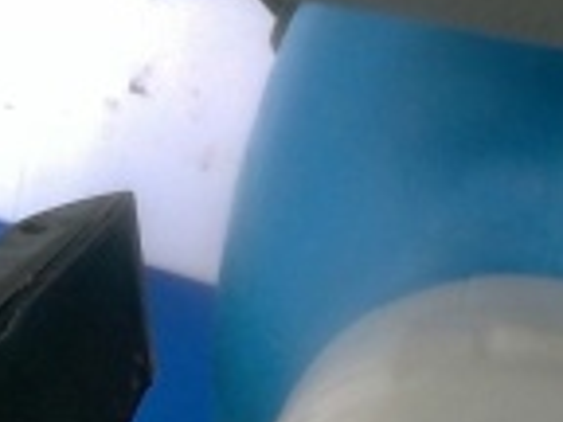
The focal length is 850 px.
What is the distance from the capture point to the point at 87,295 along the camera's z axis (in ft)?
0.38

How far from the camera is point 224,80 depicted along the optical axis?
14.32 inches

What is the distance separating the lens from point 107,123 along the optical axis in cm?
38.1

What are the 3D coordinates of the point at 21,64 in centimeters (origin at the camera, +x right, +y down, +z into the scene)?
(-10.7, -6.2, 38.2)

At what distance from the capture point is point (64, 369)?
0.365ft

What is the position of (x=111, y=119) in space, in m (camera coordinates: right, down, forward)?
(-0.070, -0.040, 0.380)

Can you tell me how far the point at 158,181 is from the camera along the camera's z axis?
38.3 cm

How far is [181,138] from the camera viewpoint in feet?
1.23

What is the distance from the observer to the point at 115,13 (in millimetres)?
366

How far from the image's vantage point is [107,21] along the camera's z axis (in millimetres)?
368

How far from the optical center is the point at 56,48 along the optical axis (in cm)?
37.7
